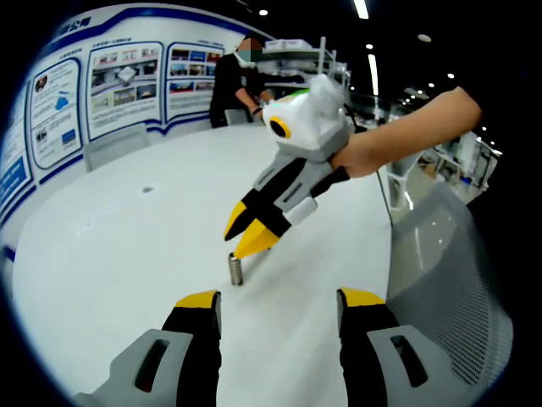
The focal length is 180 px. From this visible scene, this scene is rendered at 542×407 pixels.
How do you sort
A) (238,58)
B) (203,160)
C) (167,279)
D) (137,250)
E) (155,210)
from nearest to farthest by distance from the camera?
(167,279)
(137,250)
(155,210)
(203,160)
(238,58)

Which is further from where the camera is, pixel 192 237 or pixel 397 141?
pixel 192 237

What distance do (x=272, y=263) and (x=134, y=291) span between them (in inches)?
8.85

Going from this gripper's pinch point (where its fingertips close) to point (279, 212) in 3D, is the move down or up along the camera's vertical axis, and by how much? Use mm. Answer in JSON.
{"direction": "up", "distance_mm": 54}

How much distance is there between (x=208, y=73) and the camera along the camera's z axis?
6.284 ft

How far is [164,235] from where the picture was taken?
28.8cm

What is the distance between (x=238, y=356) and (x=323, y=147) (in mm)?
237

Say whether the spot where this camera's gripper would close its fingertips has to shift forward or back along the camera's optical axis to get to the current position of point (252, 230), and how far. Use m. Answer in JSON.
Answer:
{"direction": "forward", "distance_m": 0.063}

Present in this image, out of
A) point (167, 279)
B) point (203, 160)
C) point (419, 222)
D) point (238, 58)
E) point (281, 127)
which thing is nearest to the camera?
point (281, 127)

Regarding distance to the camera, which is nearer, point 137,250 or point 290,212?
point 290,212

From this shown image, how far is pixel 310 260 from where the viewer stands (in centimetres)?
27.7

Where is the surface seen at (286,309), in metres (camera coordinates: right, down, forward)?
(0.014, 0.131, 0.204)

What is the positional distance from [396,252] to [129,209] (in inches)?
24.58

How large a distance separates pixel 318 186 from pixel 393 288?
245 mm

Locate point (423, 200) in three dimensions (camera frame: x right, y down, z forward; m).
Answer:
(0.323, -0.016, 0.295)

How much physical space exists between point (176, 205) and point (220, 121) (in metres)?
1.335

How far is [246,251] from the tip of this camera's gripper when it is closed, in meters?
0.074

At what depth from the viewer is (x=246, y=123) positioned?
1497mm

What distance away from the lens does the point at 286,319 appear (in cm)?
19.3

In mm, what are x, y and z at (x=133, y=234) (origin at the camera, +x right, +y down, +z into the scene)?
(-286, 54, 275)

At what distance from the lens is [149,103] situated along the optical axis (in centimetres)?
144.5

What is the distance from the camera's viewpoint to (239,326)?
0.587 ft

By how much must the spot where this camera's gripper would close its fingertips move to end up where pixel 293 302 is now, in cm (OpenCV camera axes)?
(2.0, 6.7, 9.9)

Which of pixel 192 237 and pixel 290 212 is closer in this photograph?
pixel 290 212

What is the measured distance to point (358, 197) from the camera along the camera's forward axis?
0.471m

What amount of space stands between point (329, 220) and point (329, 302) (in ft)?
0.626

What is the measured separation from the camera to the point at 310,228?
13.59 inches
